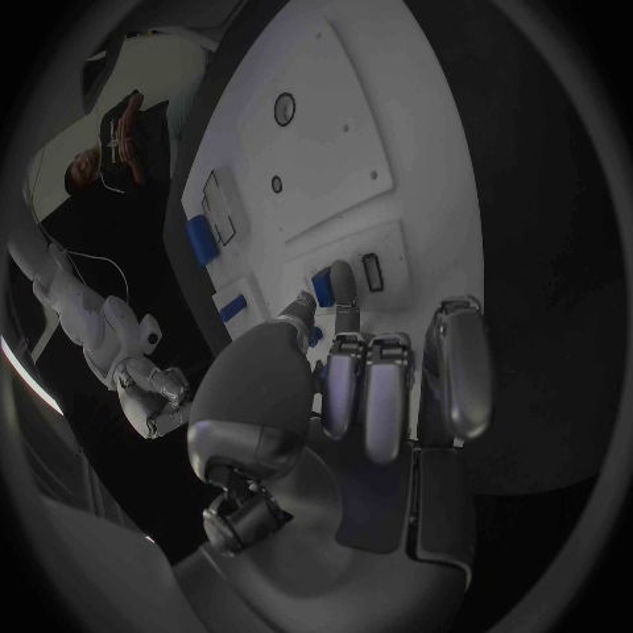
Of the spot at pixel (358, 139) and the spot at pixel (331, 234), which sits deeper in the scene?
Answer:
the spot at pixel (331, 234)
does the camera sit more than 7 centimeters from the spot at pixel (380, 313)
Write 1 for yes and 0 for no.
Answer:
1
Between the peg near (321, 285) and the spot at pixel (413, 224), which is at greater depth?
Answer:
the peg near (321, 285)
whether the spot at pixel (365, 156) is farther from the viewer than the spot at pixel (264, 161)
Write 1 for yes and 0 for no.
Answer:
0
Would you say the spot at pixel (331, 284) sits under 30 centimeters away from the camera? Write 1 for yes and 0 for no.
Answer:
1
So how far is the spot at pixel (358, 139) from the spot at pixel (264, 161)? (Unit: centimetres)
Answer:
8.6 centimeters
